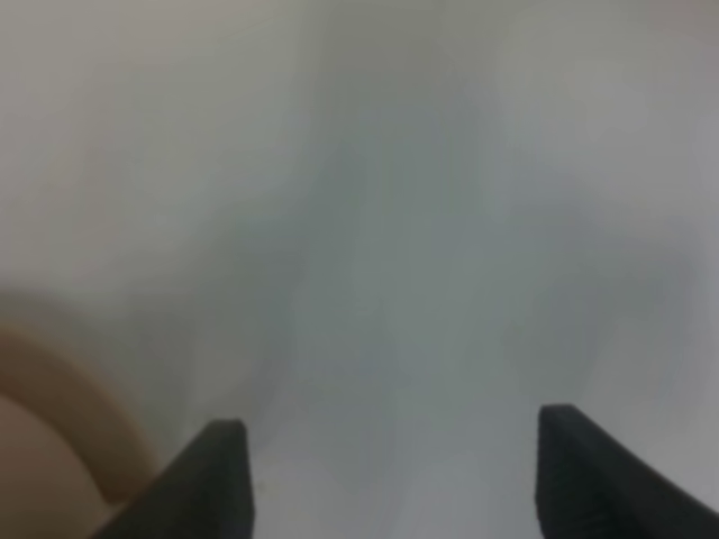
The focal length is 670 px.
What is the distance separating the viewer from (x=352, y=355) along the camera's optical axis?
6.75 inches

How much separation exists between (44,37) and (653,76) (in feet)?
0.505

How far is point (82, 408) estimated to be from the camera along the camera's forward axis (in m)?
0.155

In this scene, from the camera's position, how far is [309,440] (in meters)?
0.170

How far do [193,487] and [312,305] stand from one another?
79 millimetres

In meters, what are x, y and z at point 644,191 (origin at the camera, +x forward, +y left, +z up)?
(0.186, -0.078, 0.022)

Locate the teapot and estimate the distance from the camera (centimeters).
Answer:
[45,450], 15.2 centimeters

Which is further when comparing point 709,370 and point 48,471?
point 709,370

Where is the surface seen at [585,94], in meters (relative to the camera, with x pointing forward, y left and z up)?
(0.182, -0.061, 0.048)

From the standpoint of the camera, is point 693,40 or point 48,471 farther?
point 693,40

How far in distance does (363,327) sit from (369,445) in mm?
30

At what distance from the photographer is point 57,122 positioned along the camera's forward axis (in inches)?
6.13

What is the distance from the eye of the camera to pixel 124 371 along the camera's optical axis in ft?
0.524

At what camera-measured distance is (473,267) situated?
177 mm

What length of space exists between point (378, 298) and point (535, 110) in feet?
0.212

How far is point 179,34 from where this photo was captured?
0.523 feet

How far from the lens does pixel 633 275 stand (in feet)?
0.611
